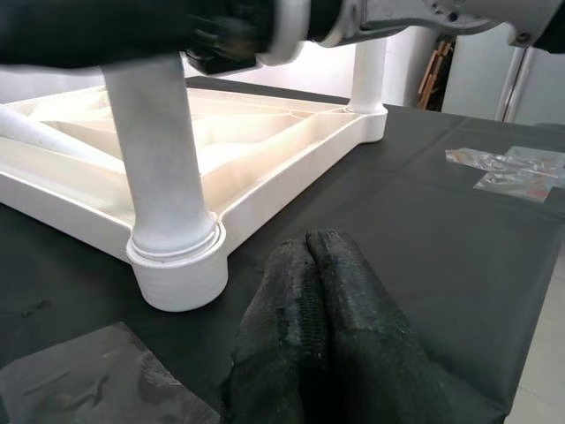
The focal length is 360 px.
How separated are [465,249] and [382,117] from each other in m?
0.246

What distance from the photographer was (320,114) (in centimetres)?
46.0

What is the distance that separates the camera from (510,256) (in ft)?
0.877

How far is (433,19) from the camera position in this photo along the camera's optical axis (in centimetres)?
19.7

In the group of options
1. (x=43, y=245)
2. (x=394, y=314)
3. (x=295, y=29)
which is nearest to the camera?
(x=394, y=314)

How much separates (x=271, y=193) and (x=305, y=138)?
0.180 meters

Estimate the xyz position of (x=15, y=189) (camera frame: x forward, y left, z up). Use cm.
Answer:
(28.1, 21.3, 1.7)

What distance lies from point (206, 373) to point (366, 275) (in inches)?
5.38

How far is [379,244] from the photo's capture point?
283mm

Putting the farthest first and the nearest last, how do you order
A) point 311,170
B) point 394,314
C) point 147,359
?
point 311,170 > point 147,359 > point 394,314

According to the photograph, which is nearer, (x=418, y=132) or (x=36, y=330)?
(x=36, y=330)

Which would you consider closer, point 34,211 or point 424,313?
point 424,313

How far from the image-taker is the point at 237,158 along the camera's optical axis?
338 mm

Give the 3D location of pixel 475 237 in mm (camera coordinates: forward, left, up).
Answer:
(291, -154, -21)

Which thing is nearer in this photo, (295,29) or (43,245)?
(295,29)

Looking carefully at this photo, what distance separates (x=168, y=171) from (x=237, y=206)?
0.067 m

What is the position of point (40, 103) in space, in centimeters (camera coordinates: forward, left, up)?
(45.3, 31.2, 13.7)

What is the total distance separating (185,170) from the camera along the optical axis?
18.8 centimetres

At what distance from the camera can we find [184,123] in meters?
0.180

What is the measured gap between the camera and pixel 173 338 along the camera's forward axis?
0.639 ft

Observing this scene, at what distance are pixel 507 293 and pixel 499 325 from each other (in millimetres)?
34

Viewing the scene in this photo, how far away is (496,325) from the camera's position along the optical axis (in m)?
0.208

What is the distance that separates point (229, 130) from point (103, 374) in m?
0.346
